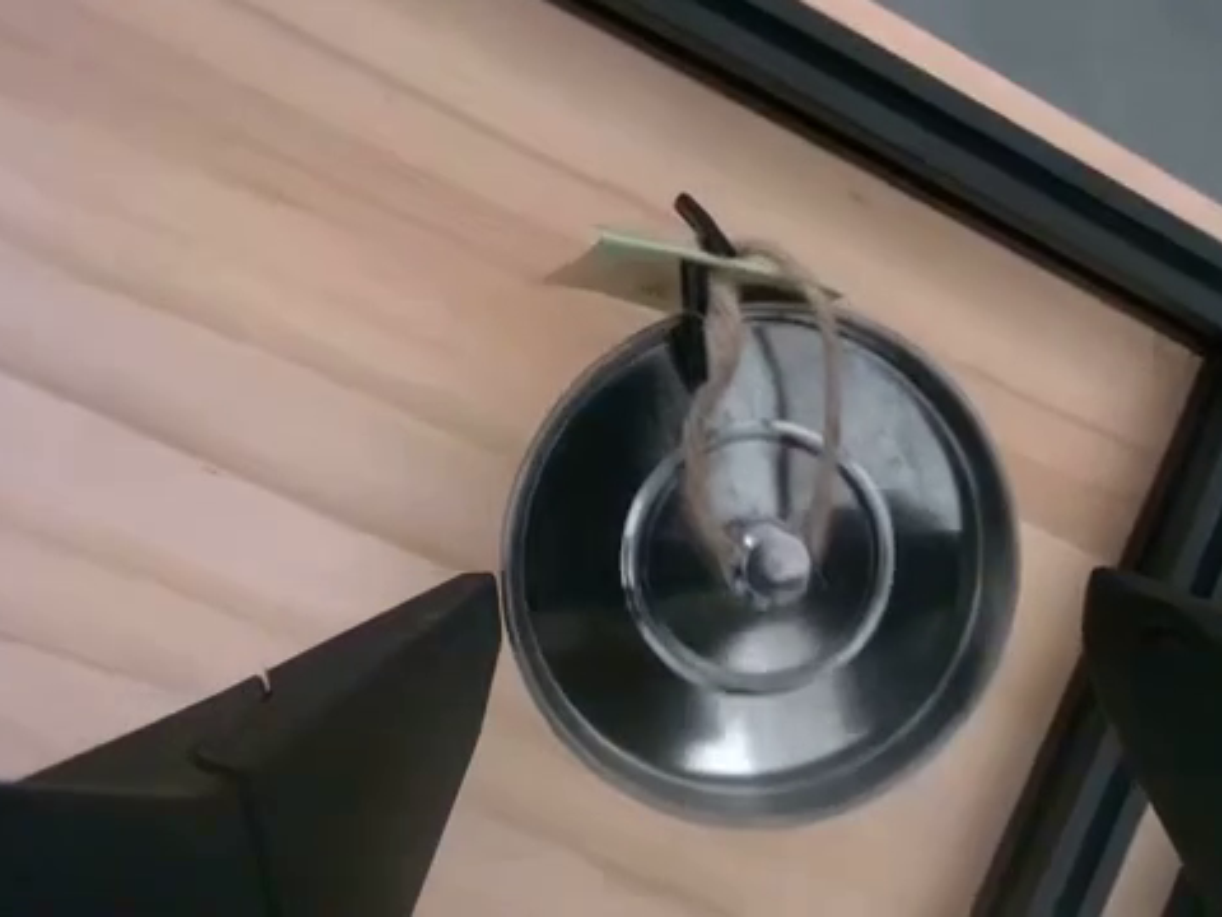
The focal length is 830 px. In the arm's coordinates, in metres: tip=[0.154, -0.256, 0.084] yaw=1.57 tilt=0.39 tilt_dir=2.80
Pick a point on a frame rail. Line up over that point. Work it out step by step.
Frame rail: at (1159, 548)
Going straight down, the gripper lands at: (783, 594)
Gap right in the picture ≈ 0.120 m
Gap up in the picture ≈ -0.003 m
Picture right, in the arm's axes = (cos(yaw), sin(yaw)) = (cos(1.57), sin(1.57)) = (0.001, 1.000)
Picture up, in the arm's axes = (-sin(yaw), cos(yaw)) = (-1.000, 0.001)
Move = gap right * picture right + gap up * picture up = 0.120 * (0.001, 1.000) + (-0.003) * (-1.000, 0.001) = (0.003, 0.120) m
New position = tip + move = (0.154, -0.256) + (0.003, 0.120) = (0.157, -0.136) m
Length of the move = sqrt(0.003^2 + 0.120^2) = 0.120 m
Lined up to begin with (within 0.02 m)? 0.120 >= 0.02, so no
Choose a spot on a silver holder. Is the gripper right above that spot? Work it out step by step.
Silver holder: at (762, 566)
Going straight down, the gripper lands at: (783, 594)
Gap right in the picture ≈ -0.003 m
Gap up in the picture ≈ 0.004 m
Picture right, in the arm's axes = (cos(yaw), sin(yaw)) = (cos(1.57), sin(1.57)) = (0.001, 1.000)
Picture up, in the arm's axes = (-sin(yaw), cos(yaw)) = (-1.000, 0.001)
Move = gap right * picture right + gap up * picture up = -0.003 * (0.001, 1.000) + 0.004 * (-1.000, 0.001) = (-0.004, -0.003) m
New position = tip + move = (0.154, -0.256) + (-0.004, -0.003) = (0.150, -0.259) m
Length of the move = sqrt((-0.004)^2 + (-0.003)^2) = 0.005 m
Lined up (within 0.02 m)? 0.005 < 0.02, so yes
